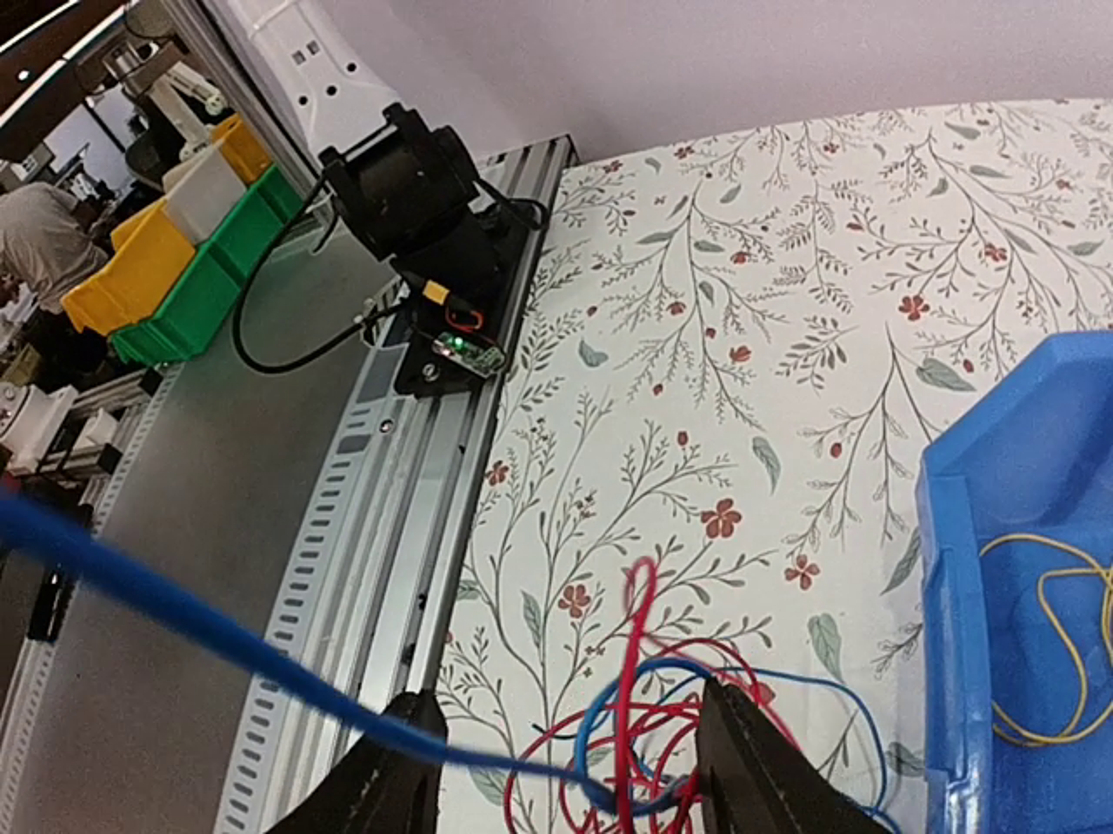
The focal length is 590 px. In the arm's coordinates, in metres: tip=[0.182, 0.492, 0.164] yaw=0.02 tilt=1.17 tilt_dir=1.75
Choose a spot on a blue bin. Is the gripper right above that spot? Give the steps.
Blue bin: at (1026, 464)
Going straight down, the gripper lands at: (694, 772)
Error right in the picture ≈ 0.141 m
Error up in the picture ≈ 0.068 m
Picture right, in the arm's axes = (cos(yaw), sin(yaw)) = (cos(0.02), sin(0.02)) = (1.000, 0.020)
Picture up, in the arm's axes = (-sin(yaw), cos(yaw)) = (-0.020, 1.000)
Move = error right × picture right + error up × picture up = 0.141 × (1.000, 0.020) + 0.068 × (-0.020, 1.000) = (0.140, 0.071) m
New position = tip + move = (0.182, 0.492) + (0.140, 0.071) = (0.322, 0.563) m
Distance to move = √(0.140² + 0.071²) = 0.157 m
Lined up (within 0.02 m)? 0.157 ≥ 0.02, so no
